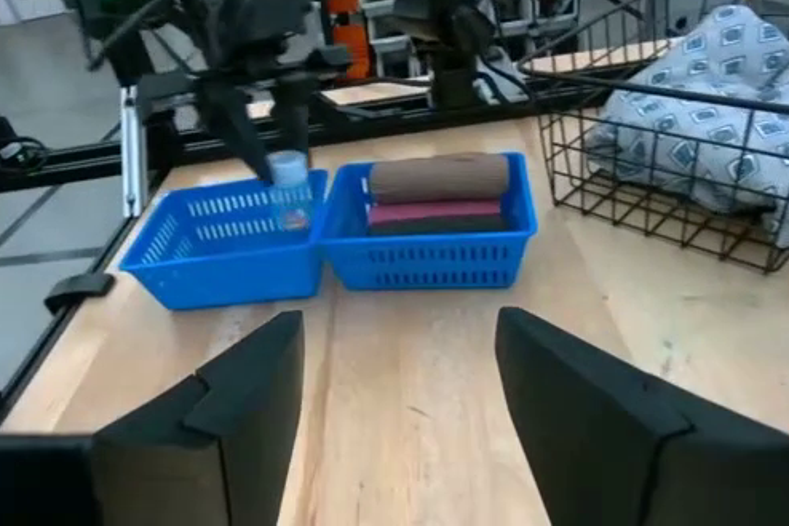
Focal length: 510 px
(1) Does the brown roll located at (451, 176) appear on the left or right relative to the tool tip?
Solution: Right
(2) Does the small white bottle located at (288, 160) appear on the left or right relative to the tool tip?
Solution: Left
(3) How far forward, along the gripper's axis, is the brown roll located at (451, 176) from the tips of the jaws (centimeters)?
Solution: 29.0 centimeters
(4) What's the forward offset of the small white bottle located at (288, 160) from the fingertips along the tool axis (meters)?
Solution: 0.313 meters
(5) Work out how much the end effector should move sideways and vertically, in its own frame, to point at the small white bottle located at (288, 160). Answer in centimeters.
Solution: Left by 6.1 centimeters; down by 3.0 centimeters
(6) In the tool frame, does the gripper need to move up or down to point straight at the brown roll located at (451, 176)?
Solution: Down
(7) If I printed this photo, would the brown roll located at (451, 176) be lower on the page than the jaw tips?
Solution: No
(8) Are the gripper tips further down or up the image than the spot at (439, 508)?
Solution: Up
